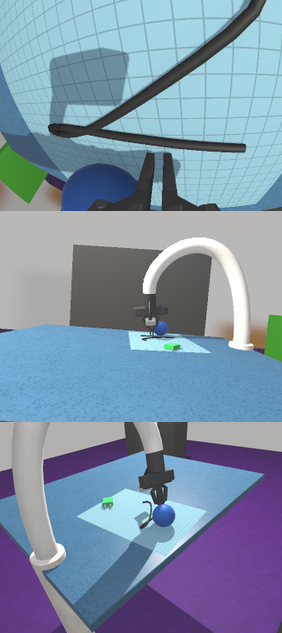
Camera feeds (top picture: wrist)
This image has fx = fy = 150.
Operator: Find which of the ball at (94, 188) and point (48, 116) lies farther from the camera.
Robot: point (48, 116)
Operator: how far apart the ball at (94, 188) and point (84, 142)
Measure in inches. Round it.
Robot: approx. 2 inches
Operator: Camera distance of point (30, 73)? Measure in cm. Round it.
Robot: approx. 10 centimeters
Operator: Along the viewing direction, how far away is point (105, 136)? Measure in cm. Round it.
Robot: approx. 10 centimeters
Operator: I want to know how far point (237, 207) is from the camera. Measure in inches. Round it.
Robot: approx. 5 inches
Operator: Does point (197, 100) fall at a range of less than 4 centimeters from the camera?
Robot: no
